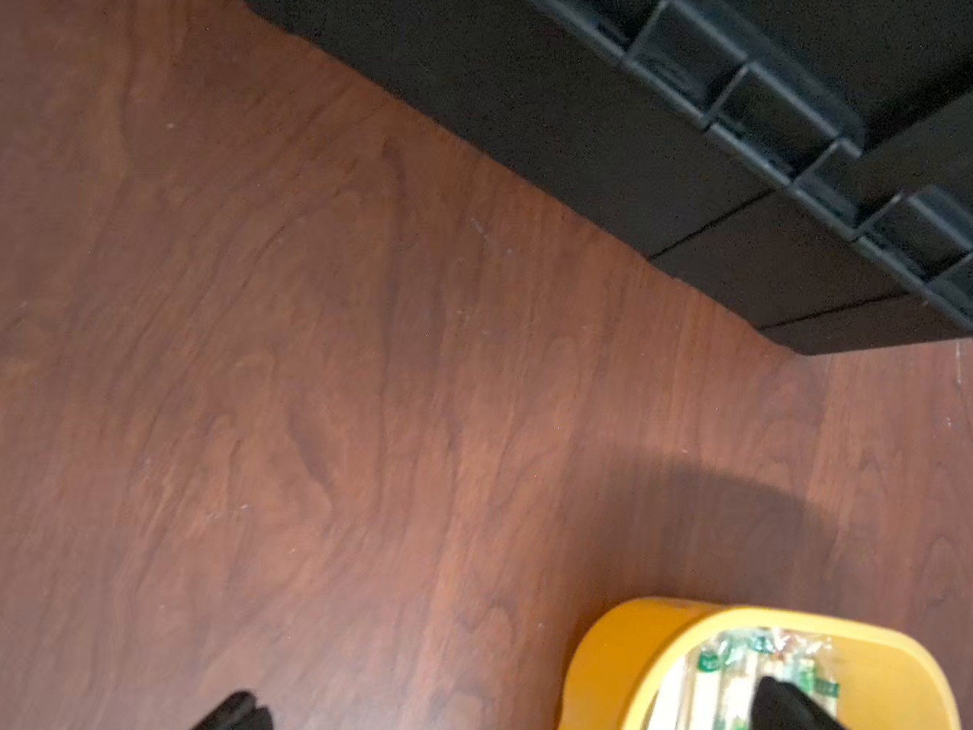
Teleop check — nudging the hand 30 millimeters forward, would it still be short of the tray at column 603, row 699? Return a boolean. True
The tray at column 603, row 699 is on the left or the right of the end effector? Right
